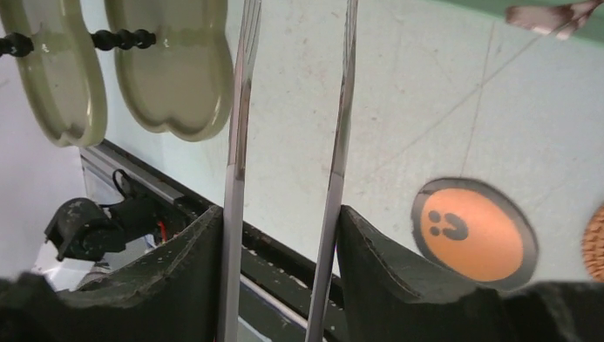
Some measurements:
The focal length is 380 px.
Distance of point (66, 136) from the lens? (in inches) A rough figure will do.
15 inches
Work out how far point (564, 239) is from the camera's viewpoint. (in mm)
245 millimeters
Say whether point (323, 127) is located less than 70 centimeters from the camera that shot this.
yes
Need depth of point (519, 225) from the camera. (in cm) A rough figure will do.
26 centimeters
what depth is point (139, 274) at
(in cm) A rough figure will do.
8 centimeters
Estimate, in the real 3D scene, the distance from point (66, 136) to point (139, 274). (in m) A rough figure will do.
0.37 meters
